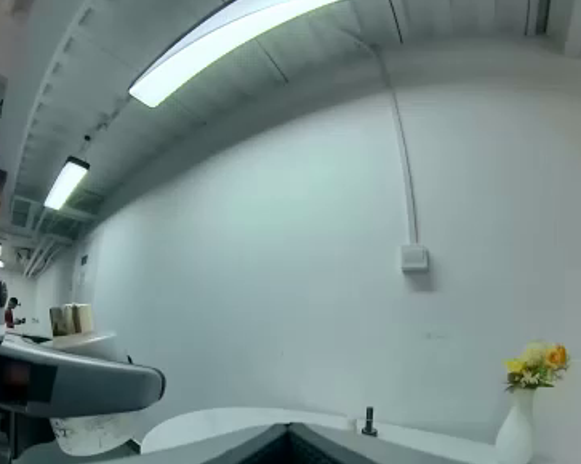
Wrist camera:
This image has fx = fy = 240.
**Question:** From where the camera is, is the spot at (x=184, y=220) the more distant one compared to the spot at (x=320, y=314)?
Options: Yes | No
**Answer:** Yes

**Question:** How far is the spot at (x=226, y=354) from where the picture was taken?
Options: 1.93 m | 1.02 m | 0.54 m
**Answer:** 1.02 m

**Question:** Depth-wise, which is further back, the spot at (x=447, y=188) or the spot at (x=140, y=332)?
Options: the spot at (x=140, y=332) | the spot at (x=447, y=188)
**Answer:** the spot at (x=140, y=332)

